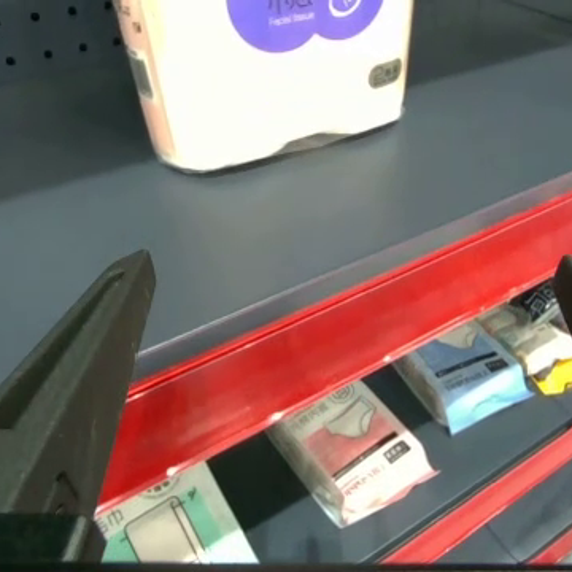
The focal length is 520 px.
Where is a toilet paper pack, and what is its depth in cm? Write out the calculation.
Position in the image: (353, 453)
Endpoints: (305, 483), (398, 420)
Span in the image = sqrt((398 - 305)^2 + (483 - 420)^2) = 112 px
Actual span: about 13.2 cm
Depth = focal length * actual span / span in the image = 520 * 13.2 / 112 = 61.3 cm
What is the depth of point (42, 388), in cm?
8.4
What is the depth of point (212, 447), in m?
0.21
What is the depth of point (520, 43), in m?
0.43
